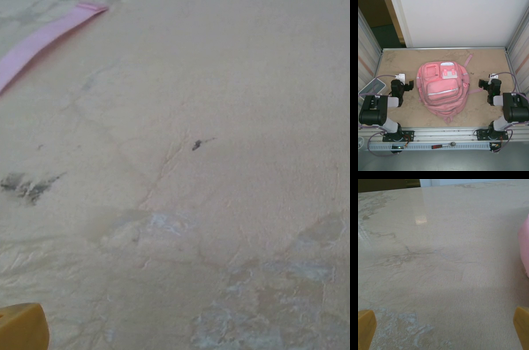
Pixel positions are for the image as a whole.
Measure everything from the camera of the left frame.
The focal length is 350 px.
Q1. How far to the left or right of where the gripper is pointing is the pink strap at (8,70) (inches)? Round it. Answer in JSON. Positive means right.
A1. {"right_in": -6}

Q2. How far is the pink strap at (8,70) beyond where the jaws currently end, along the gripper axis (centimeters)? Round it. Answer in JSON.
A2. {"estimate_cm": 20}

